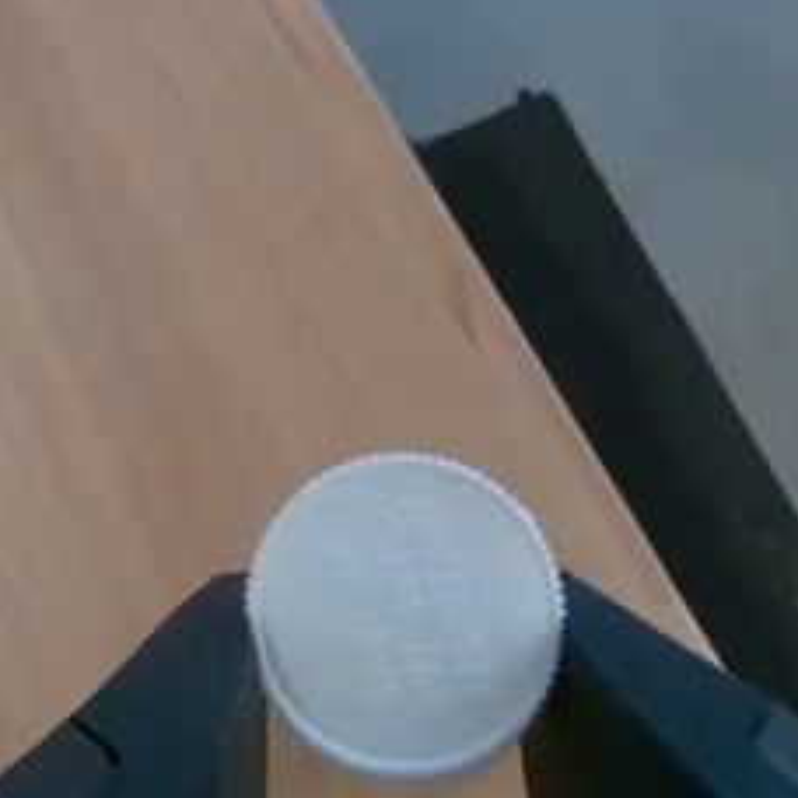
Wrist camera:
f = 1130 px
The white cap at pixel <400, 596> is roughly 1 in across.
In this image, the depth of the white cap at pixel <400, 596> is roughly 4 in.
